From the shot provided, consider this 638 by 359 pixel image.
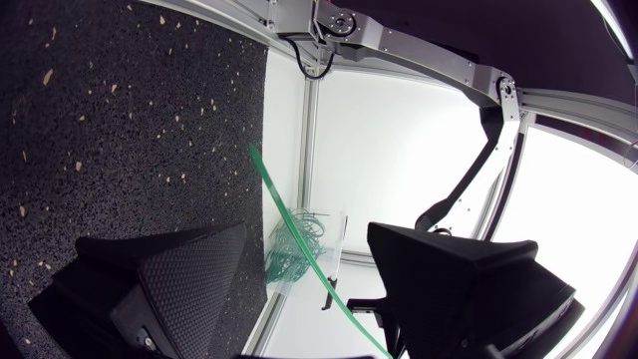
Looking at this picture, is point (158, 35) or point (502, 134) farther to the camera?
point (502, 134)

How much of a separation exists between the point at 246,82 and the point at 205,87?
0.096 meters

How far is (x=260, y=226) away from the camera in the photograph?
1.431 feet

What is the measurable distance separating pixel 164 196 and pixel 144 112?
8.0 centimetres

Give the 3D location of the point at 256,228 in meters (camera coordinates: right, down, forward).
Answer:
(-0.101, 0.116, 0.414)

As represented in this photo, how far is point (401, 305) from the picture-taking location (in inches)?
2.77

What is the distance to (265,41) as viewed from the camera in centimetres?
30.8

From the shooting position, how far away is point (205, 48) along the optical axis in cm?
19.5

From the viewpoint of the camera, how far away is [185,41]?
16.3 cm

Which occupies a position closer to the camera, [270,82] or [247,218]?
[247,218]

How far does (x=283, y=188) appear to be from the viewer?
0.610m

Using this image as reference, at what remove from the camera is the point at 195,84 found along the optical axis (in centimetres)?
19.6

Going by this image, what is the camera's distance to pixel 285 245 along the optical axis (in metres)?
0.499

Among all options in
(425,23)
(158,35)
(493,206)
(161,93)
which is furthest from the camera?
(425,23)

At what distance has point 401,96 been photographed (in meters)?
0.672

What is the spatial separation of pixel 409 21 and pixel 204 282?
9.879 ft

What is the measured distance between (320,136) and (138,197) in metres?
0.662

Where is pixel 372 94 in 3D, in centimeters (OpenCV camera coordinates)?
(20.3, -24.0, 69.1)

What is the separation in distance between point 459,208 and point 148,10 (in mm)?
444

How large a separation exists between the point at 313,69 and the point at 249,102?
0.398 meters

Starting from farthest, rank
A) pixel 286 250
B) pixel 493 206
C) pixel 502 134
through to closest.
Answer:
pixel 493 206 → pixel 286 250 → pixel 502 134

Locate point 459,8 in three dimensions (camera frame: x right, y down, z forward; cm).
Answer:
(156.6, -167.7, 153.5)

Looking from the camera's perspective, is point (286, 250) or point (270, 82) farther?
point (286, 250)
